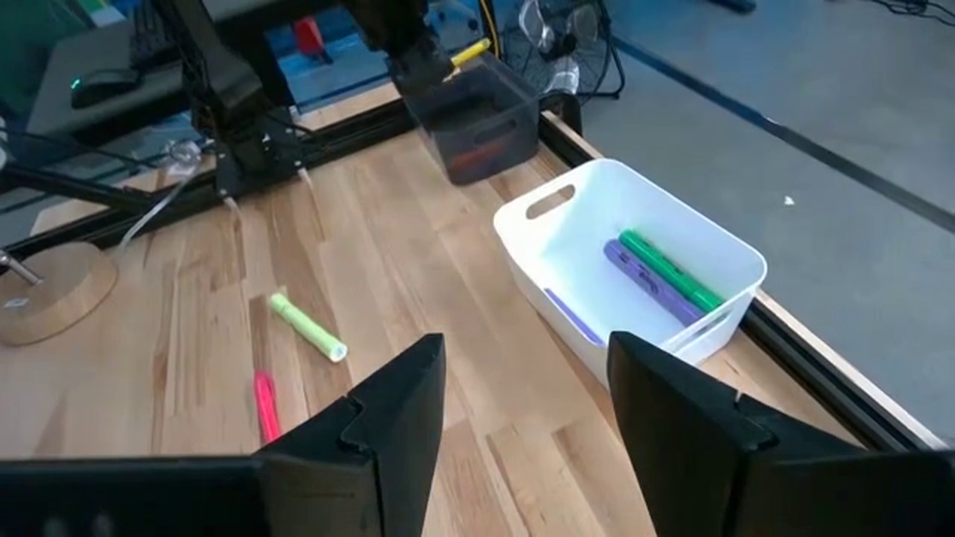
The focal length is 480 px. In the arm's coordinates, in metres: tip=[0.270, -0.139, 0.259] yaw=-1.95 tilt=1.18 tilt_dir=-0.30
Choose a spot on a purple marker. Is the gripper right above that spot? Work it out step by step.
Purple marker: pixel (667, 297)
Where the gripper would land: below the image
Error right in the image ≈ 0.101 m
Error up in the image ≈ 0.218 m
Image right, in the arm's axes = (cos(yaw), sin(yaw)) = (cos(-1.95), sin(-1.95)) = (-0.370, -0.929)
Image up, in the arm's axes = (-sin(yaw), cos(yaw)) = (0.929, -0.370)
Move = error right * image right + error up * image up = 0.101 * (-0.370, -0.929) + 0.218 * (0.929, -0.370) = (0.165, -0.174) m
Target = tip + move = (0.270, -0.139) + (0.165, -0.174) = (0.435, -0.313) m
Length of the move = sqrt(0.165^2 + (-0.174)^2) = 0.240 m
Lined up (within 0.02 m)? 0.240 >= 0.02, so no
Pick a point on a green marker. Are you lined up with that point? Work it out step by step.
Green marker: pixel (306, 327)
Where the gripper would land: below the image
Error right in the image ≈ -0.238 m
Error up in the image ≈ 0.237 m
Image right, in the arm's axes = (cos(yaw), sin(yaw)) = (cos(-1.95), sin(-1.95)) = (-0.370, -0.929)
Image up, in the arm's axes = (-sin(yaw), cos(yaw)) = (0.929, -0.370)
Move = error right * image right + error up * image up = -0.238 * (-0.370, -0.929) + 0.237 * (0.929, -0.370) = (0.308, 0.133) m
Target = tip + move = (0.270, -0.139) + (0.308, 0.133) = (0.578, -0.006) m
Length of the move = sqrt(0.308^2 + 0.133^2) = 0.335 m
Lined up (within 0.02 m)? 0.335 >= 0.02, so no
